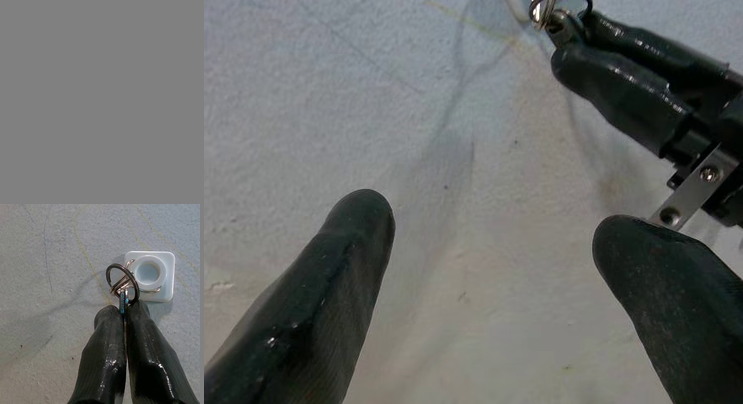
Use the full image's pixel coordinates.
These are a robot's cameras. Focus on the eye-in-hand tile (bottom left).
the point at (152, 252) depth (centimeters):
13
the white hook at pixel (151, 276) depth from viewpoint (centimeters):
13
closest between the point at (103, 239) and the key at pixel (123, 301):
key at pixel (123, 301)
